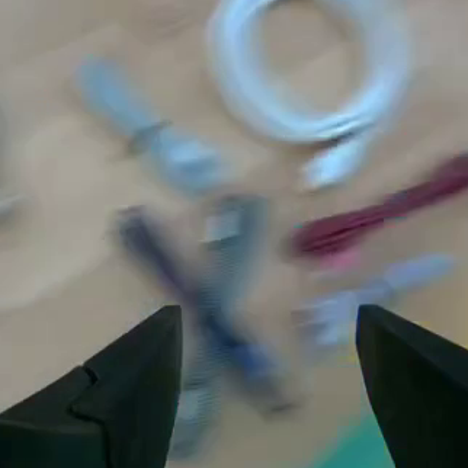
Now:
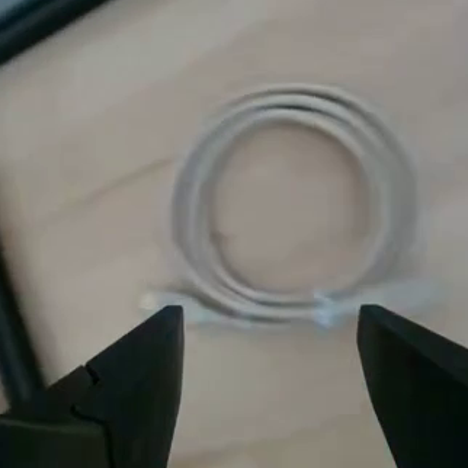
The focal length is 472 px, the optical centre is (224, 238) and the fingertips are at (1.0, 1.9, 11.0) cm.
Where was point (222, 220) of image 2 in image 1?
out of view
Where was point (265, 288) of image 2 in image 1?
out of view
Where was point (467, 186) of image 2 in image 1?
[37, 120]
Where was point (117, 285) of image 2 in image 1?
out of view
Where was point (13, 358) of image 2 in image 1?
out of view
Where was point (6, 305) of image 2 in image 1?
out of view
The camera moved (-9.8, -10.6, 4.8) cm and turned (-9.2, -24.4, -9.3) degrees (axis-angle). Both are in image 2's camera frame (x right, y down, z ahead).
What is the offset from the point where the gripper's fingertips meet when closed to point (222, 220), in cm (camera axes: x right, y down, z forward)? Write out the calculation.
Same point in image 1: out of view, so can't triangulate
Depth ~ 28.6 cm
Right of the camera = (x - centre x) * depth / focal length = (222 - 224) * 28.6 / 472 = -0.1 cm
Down from the camera = (y - centre y) * depth / focal length = (220 - 238) * 28.6 / 472 = -1.1 cm
Offset = (right, down, depth) - fingertips = (-0.1, -1.1, 28.6) - (1.0, 1.9, 11.0) = (-1.1, -3.0, 17.6) cm
Would the fingertips close on that exact spot? no
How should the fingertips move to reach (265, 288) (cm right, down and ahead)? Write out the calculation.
Same point in image 1: out of view, so can't triangulate
Depth ~ 27.9 cm
Right of the camera = (x - centre x) * depth / focal length = (265 - 224) * 27.9 / 472 = 2.4 cm
Down from the camera = (y - centre y) * depth / focal length = (288 - 238) * 27.9 / 472 = 3.0 cm
Offset = (right, down, depth) - fingertips = (2.4, 3.0, 27.9) - (1.0, 1.9, 11.0) = (1.4, 1.1, 16.9) cm
Would the fingertips close on that exact spot? no
